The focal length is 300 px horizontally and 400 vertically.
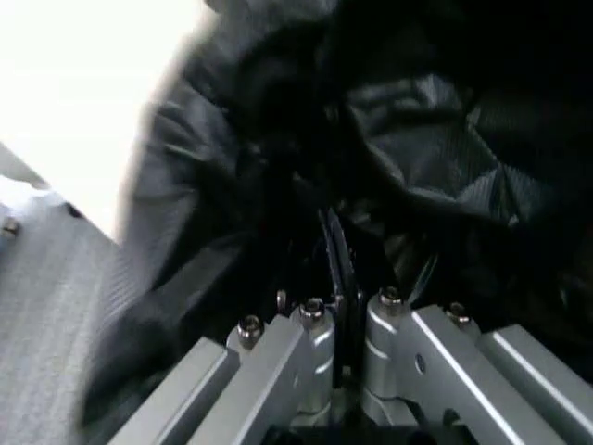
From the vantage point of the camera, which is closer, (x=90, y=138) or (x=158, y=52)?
(x=158, y=52)

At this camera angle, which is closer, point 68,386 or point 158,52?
point 158,52

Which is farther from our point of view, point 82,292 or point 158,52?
point 82,292

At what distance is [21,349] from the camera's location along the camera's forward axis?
0.727 metres

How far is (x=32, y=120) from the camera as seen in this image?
1.320 feet

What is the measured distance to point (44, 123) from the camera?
15.86 inches

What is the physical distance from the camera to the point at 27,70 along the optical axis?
1.149ft

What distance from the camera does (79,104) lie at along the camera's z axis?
378mm

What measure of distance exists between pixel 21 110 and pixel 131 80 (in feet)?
0.559

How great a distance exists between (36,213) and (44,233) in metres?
0.106

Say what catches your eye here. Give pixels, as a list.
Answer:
- bag (426, 177)

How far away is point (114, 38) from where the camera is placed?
316mm

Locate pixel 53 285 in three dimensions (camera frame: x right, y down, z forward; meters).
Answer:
(-0.632, 0.125, 0.795)

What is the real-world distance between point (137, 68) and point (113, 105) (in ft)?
0.210

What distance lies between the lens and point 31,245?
90.3cm

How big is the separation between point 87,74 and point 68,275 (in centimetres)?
61.5

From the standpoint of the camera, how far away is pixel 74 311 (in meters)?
0.729

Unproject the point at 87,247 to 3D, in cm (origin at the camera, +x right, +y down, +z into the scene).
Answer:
(-55.8, 5.0, 82.1)
